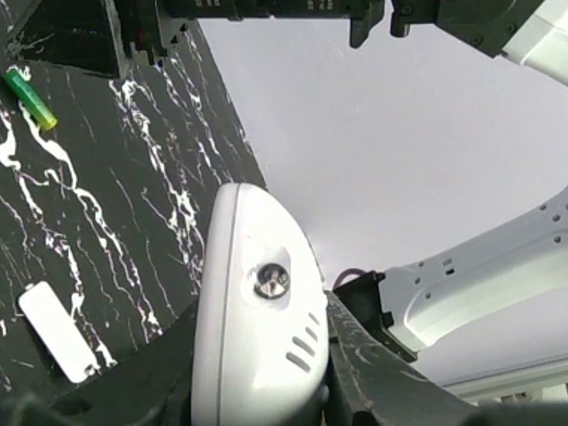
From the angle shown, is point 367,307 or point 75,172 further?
point 367,307

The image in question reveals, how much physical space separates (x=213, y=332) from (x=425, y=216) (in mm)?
764

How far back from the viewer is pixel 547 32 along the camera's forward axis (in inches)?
12.01

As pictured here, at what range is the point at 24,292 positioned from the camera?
0.324m

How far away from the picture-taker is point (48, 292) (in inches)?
13.37

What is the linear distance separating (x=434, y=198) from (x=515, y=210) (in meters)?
0.107

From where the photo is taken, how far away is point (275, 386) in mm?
78

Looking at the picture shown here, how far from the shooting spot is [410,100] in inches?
30.56

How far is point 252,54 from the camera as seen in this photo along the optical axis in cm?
80.4

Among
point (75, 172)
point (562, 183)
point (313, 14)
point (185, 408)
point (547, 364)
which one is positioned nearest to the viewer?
point (185, 408)

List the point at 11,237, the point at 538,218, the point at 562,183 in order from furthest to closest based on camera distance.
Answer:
the point at 562,183 → the point at 538,218 → the point at 11,237

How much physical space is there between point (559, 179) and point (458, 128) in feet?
0.482

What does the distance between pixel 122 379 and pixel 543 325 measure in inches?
33.56

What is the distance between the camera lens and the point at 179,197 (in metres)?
0.539

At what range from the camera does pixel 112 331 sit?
385 millimetres

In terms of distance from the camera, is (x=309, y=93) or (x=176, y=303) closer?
(x=176, y=303)

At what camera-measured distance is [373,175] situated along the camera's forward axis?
814 mm

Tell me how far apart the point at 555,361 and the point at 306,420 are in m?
0.869

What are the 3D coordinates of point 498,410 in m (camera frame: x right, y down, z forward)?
(0.013, 0.012, 0.034)

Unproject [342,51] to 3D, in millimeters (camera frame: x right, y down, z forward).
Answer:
(77, -215, 778)

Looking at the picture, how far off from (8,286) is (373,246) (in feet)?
1.963

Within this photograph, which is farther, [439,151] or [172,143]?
[439,151]

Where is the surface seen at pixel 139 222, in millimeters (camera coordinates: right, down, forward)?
(-114, 8, 459)
